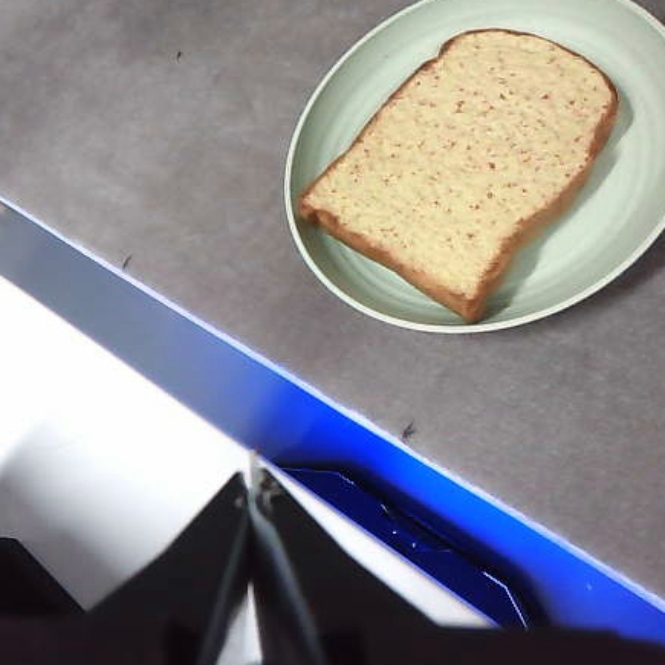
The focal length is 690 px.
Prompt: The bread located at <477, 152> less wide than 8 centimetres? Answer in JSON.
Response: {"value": false}

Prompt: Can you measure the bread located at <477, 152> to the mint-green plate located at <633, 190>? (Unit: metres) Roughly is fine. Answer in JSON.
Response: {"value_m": 0.07}

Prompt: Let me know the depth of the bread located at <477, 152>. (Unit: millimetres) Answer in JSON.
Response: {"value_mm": 341}

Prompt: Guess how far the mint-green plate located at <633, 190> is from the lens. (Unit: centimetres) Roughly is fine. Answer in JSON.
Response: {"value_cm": 32}

